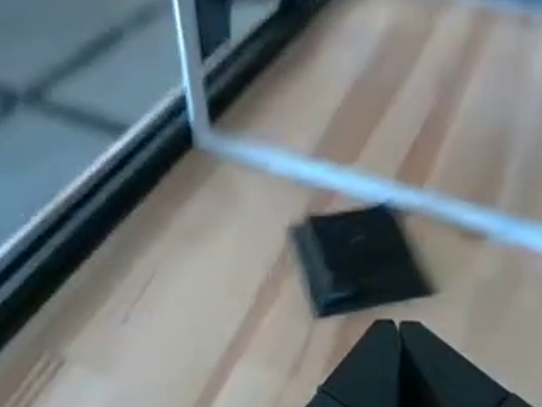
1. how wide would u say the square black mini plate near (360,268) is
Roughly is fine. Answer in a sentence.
The real-world width of the square black mini plate near (360,268) is close to 55 millimeters.
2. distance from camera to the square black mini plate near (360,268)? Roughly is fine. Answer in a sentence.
The camera is separated from the square black mini plate near (360,268) by 271 millimeters.
